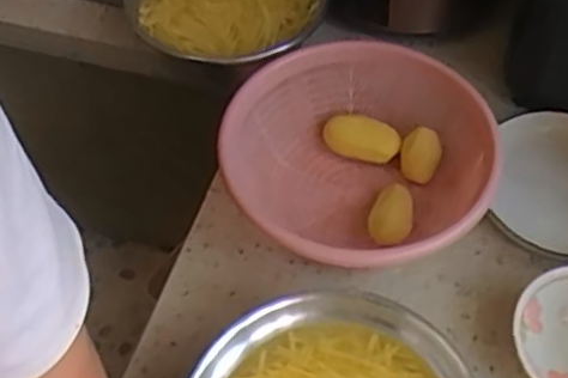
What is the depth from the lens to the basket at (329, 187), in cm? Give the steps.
Edges: (217, 153), (499, 153)
Actual size across the view ≈ 30.6 cm
Size in the image = 499 - 217 = 282 px
Focal length ≈ 730 px
Distance from the camera = focal length * actual size / size in the image = 730 * 30.6 / 282 = 79.2 cm
